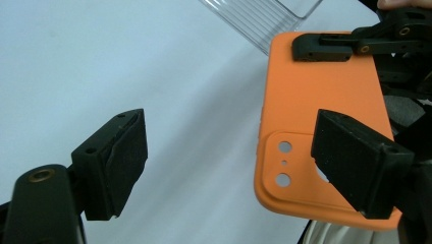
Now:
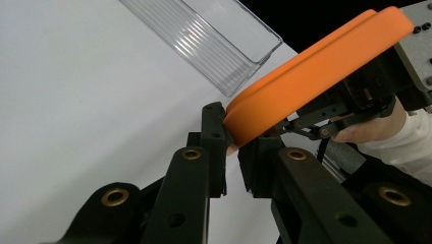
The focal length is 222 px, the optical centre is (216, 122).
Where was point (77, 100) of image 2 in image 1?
[127, 74]
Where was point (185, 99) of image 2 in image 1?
[226, 63]
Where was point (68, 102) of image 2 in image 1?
[120, 76]
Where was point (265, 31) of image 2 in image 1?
out of view
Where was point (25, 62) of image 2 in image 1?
[78, 41]
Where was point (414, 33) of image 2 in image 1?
out of view
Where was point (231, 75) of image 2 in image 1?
[272, 31]
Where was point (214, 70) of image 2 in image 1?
[253, 28]
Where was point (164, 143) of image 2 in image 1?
[209, 110]
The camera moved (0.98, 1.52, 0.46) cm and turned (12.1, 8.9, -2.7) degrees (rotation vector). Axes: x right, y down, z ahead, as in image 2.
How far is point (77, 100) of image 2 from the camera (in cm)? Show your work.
In image 1: (127, 74)
Lens distortion: small
Without the rotation = (127, 74) rotated by (-12.1, -8.9, 2.7) degrees = (88, 115)
Disparity in y = 115 - 100 = 15 px
Pixels from centre = 115 - 122 = -7 px
Depth = (focal length × move down - pixels from centre × move ahead) / disparity = (222 × 1.52 - (-7) × 0.46) / 15 = (337.44 - (-3.22)) / 15 = 340.66 / 15 = 22.7 cm
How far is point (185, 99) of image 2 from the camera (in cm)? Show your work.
In image 1: (226, 63)
Lens distortion: small
Without the rotation = (226, 63) rotated by (-12.1, -8.9, 2.7) degrees = (193, 111)
Disparity in y = 111 - 99 = 12 px
Pixels from centre = 111 - 122 = -11 px
Depth = (focal length × move down - pixels from centre × move ahead) / disparity = (222 × 1.52 - (-11) × 0.46) / 12 = (337.44 - (-5.06)) / 12 = 342.5 / 12 = 28.5 cm
